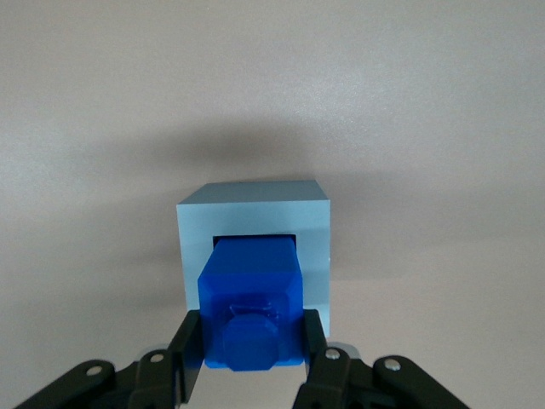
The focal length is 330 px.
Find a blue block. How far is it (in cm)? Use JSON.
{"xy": [250, 280], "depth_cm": 14.0}
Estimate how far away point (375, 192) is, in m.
0.271
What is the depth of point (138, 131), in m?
0.262
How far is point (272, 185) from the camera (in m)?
0.251
